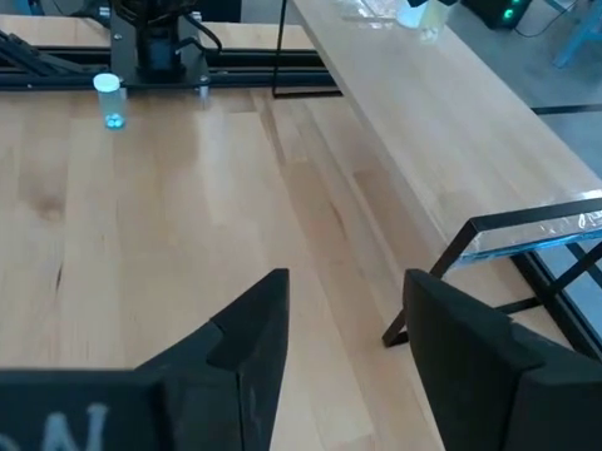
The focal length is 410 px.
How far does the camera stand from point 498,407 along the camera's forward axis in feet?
0.209

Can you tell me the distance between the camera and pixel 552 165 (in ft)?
1.191

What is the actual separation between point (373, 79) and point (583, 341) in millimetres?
346

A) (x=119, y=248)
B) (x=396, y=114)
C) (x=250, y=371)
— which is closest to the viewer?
(x=250, y=371)

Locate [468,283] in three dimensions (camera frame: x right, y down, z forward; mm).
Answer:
(189, 65, 451)

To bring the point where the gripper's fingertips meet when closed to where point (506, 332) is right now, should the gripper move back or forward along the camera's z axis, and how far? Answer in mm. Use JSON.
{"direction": "back", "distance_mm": 39}

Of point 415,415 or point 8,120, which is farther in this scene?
point 8,120

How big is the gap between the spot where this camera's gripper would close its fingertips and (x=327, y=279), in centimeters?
31.5

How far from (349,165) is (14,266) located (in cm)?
38.5

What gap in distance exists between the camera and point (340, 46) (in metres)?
0.431

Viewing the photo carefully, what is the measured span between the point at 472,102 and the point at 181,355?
0.424 m

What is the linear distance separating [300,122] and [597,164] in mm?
2315

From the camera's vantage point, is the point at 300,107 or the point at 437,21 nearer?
the point at 437,21

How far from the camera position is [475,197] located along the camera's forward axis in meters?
0.317

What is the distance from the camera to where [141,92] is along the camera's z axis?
557 mm

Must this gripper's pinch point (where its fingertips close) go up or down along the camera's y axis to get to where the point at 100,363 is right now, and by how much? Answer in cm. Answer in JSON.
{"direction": "down", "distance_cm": 9.6}

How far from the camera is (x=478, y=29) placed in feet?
9.968

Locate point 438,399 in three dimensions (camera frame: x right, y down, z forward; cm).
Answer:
(2.9, 3.7, 8.5)

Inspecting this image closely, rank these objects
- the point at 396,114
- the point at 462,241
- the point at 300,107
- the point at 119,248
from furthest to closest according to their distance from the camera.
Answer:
the point at 300,107, the point at 119,248, the point at 396,114, the point at 462,241

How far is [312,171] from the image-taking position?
519mm

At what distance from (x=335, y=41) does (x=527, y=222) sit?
0.286 m

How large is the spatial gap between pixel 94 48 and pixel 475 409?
2.142ft

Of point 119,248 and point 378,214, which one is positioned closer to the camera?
point 119,248

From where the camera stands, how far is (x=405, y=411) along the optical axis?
0.350 metres

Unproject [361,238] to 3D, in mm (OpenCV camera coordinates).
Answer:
(70, 15, 463)

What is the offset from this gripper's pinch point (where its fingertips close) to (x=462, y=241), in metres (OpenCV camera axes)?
(0.093, -0.007, 0.153)

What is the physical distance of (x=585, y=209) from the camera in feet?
0.915
